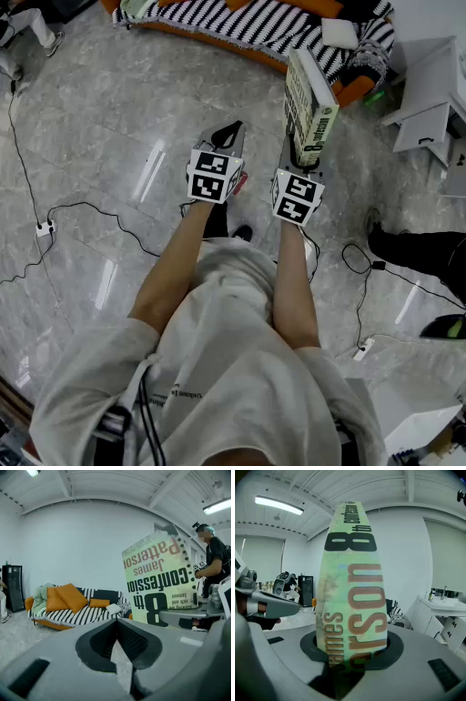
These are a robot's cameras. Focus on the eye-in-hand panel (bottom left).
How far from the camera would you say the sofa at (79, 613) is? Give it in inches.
38.2 inches
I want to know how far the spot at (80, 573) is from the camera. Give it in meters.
1.306 meters
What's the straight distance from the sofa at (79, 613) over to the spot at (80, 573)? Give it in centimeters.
74.4 centimeters
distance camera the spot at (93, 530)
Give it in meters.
1.201 meters
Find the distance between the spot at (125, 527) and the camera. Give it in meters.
1.269 meters
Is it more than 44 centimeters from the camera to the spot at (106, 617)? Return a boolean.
true
